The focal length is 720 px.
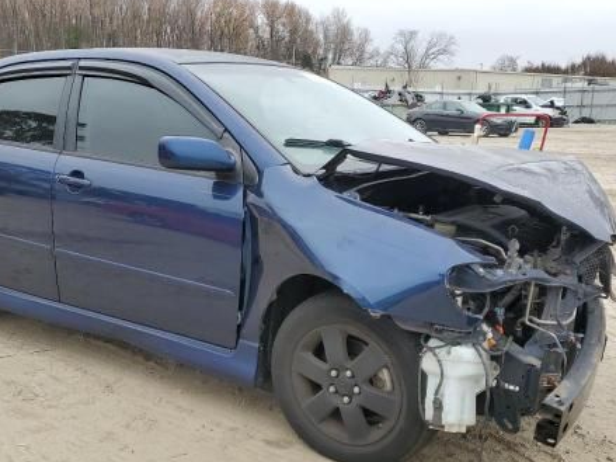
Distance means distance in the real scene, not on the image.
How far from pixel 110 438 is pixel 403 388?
140 centimetres

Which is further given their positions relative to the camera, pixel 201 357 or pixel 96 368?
pixel 96 368

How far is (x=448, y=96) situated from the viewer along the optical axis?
4851 cm

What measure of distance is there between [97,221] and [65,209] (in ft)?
0.83

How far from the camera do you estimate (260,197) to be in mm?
3135

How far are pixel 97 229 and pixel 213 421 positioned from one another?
3.74 feet

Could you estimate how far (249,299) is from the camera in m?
3.20

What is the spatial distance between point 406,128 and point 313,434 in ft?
6.75

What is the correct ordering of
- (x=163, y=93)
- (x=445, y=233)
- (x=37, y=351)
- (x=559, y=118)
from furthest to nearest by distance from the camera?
(x=559, y=118) > (x=37, y=351) > (x=163, y=93) > (x=445, y=233)

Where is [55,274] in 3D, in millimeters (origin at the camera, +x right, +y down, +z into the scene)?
(-1394, 239, 3862)

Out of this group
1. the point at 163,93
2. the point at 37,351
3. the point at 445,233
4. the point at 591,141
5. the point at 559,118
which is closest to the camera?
the point at 445,233

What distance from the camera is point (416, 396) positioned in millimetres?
2807

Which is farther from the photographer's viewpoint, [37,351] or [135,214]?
[37,351]

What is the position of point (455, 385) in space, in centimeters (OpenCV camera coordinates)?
(54, 57, 266)

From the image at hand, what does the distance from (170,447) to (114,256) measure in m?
1.00

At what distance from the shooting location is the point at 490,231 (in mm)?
3040

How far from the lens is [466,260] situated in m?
2.68

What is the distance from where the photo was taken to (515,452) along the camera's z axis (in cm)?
328

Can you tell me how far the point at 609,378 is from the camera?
4.25 meters

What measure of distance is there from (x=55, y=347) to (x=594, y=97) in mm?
49916

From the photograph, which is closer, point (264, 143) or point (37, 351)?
point (264, 143)

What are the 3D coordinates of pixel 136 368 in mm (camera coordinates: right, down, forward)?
(-986, 792, 4039)

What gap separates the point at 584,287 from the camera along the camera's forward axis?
10.0ft
